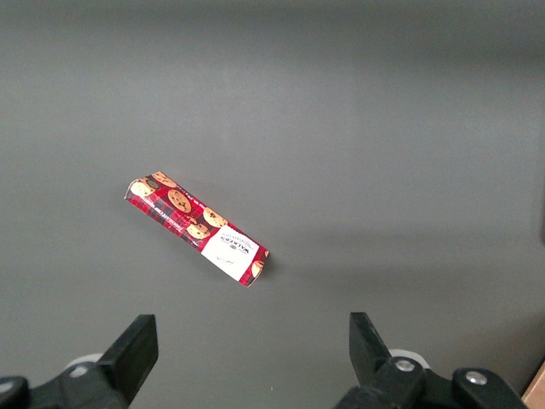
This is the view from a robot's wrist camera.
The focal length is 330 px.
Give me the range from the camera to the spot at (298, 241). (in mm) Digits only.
560
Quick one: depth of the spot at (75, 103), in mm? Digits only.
520
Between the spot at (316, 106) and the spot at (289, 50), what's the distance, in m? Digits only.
0.092
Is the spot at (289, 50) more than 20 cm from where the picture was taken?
yes
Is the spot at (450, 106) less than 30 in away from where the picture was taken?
yes
